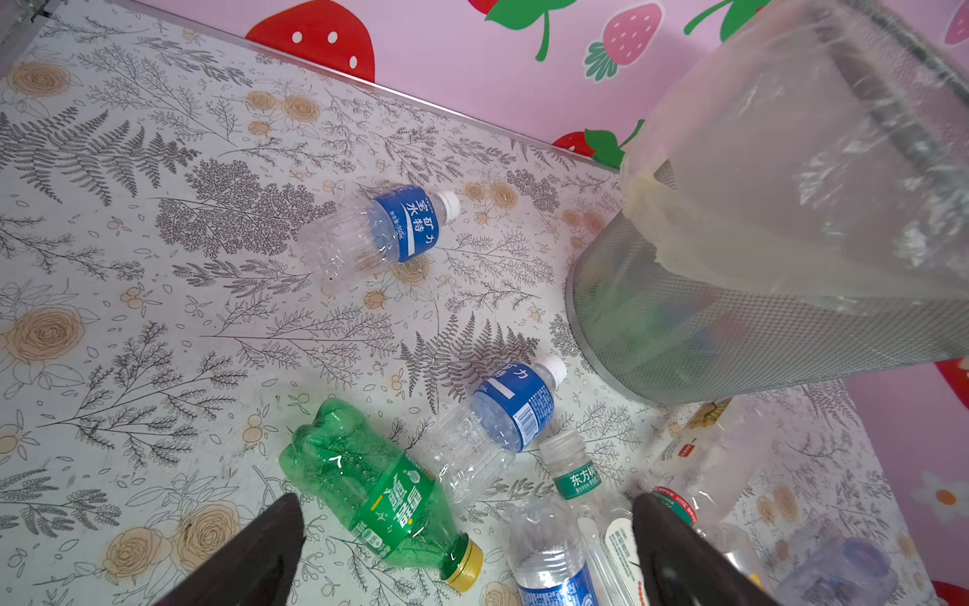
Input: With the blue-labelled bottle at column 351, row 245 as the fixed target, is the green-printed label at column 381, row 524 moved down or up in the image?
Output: Up.
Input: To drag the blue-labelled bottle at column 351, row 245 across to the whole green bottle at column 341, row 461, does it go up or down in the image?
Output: Down.
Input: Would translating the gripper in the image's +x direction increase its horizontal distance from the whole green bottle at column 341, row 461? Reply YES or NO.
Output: YES.
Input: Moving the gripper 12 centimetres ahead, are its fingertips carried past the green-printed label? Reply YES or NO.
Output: YES.
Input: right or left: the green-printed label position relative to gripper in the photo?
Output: Left.
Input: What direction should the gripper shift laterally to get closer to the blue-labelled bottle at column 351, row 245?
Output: Left.
